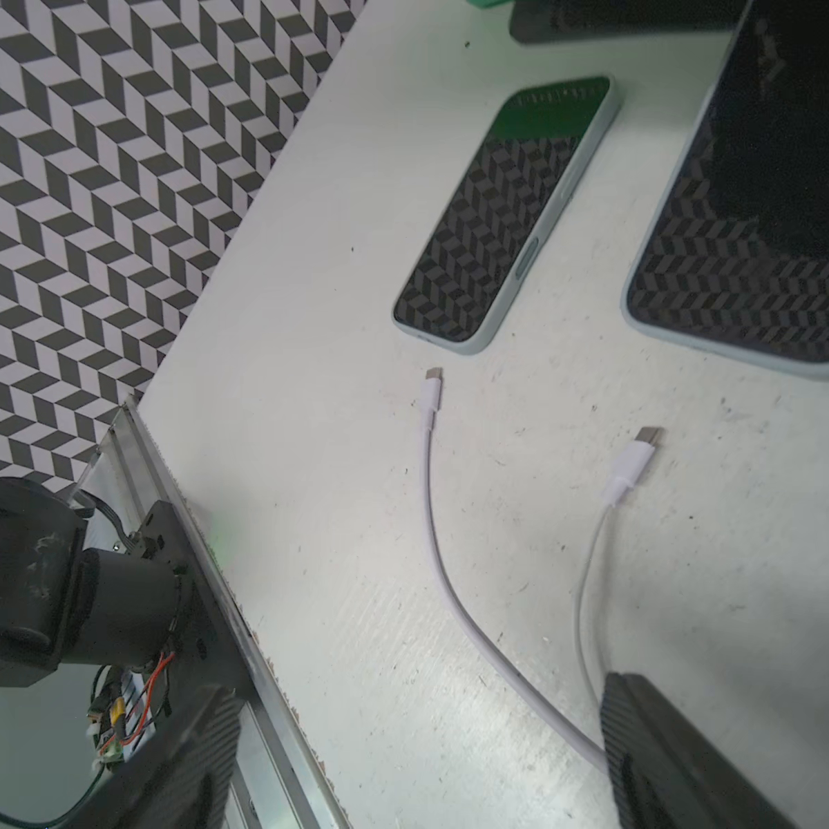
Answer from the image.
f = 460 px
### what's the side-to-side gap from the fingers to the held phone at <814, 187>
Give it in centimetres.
14.4 centimetres to the right

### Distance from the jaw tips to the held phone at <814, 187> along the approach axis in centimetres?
10.7 centimetres

